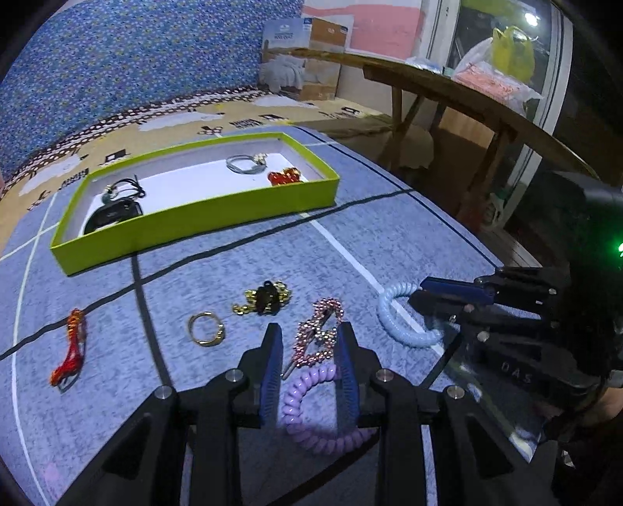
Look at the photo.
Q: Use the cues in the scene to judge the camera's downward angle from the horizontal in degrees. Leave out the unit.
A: 44
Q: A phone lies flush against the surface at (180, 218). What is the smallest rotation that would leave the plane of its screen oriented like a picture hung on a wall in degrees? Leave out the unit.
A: 1
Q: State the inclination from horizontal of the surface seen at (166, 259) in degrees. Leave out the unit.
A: 0
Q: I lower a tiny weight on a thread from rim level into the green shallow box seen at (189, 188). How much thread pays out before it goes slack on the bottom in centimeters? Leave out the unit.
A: 2.9
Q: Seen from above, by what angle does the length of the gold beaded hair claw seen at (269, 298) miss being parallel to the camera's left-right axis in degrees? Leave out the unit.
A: 22
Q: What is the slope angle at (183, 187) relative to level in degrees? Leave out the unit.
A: 1
